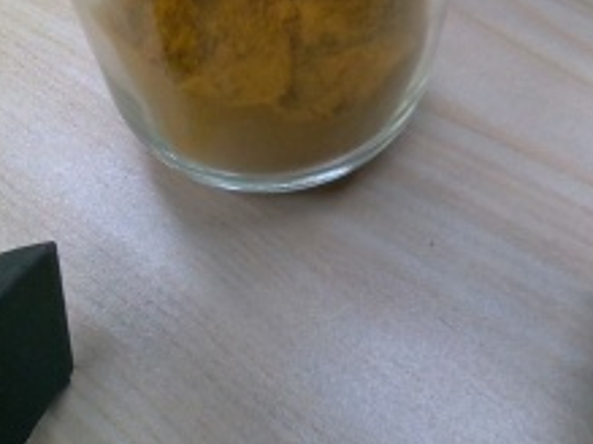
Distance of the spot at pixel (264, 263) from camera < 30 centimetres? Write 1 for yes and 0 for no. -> 1
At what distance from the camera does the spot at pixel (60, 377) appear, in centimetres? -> 11 centimetres or so.
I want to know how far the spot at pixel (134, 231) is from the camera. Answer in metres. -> 0.16 metres from the camera.
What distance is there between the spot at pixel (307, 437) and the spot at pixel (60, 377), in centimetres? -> It comes to 5 centimetres.
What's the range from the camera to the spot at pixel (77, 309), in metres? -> Looks like 0.15 metres.
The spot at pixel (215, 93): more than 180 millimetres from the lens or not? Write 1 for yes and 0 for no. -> 0
